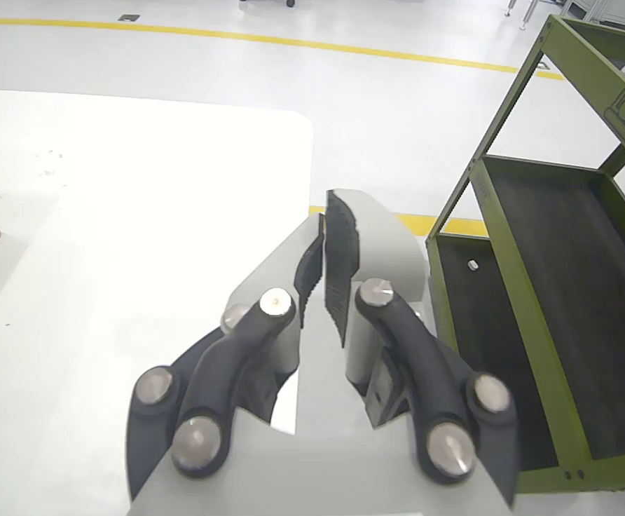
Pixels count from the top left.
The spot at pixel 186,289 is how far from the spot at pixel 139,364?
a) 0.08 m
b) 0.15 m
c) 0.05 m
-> a) 0.08 m
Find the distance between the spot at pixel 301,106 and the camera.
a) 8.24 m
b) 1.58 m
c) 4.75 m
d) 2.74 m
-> b) 1.58 m
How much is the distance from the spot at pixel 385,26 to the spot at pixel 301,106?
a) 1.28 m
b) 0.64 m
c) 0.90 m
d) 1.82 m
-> a) 1.28 m
